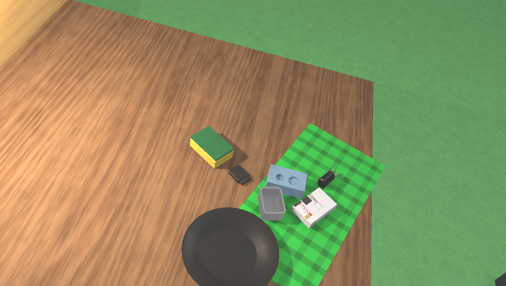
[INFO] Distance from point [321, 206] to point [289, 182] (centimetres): 9 centimeters
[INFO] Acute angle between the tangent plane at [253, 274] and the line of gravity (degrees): 67 degrees
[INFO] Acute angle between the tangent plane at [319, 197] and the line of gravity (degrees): 90 degrees
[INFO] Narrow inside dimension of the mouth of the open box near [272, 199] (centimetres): 4 centimeters
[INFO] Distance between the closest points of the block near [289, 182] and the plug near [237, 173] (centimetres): 4 centimeters
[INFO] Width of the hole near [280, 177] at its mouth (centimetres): 2 centimeters
